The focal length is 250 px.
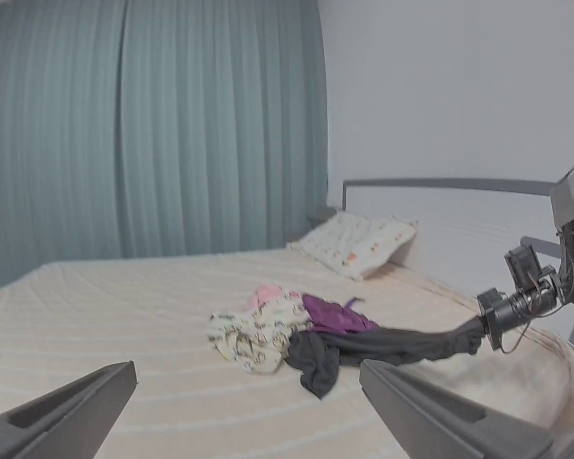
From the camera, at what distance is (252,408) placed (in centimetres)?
39.1

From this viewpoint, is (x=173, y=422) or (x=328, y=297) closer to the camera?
(x=173, y=422)

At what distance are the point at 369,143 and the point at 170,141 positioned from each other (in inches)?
52.66

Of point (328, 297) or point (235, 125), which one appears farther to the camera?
point (235, 125)

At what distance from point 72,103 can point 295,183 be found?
6.083ft

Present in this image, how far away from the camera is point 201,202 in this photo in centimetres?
171.3

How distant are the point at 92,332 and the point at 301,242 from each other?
1.25 metres

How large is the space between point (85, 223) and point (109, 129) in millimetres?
717

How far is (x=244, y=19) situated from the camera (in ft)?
5.32

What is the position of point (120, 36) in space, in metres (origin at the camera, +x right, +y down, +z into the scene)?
(-1.200, -1.534, 1.339)

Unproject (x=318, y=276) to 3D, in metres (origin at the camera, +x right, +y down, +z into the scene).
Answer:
(0.145, 0.213, 1.115)

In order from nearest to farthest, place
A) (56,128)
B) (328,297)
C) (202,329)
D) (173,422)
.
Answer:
(173,422)
(202,329)
(328,297)
(56,128)

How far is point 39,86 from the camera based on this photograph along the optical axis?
1.16 metres

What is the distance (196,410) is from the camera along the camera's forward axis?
36.7 centimetres

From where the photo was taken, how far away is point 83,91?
1305 millimetres

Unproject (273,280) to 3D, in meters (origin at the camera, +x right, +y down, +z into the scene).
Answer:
(-0.056, 0.222, 1.064)

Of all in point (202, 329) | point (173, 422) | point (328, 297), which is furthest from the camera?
point (328, 297)

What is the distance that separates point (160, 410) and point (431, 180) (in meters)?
1.23

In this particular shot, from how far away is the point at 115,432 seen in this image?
0.895ft

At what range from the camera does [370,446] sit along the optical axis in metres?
0.31

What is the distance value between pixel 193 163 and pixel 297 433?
5.579 feet

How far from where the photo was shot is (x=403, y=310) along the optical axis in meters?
0.80

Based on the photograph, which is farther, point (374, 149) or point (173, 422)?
point (374, 149)
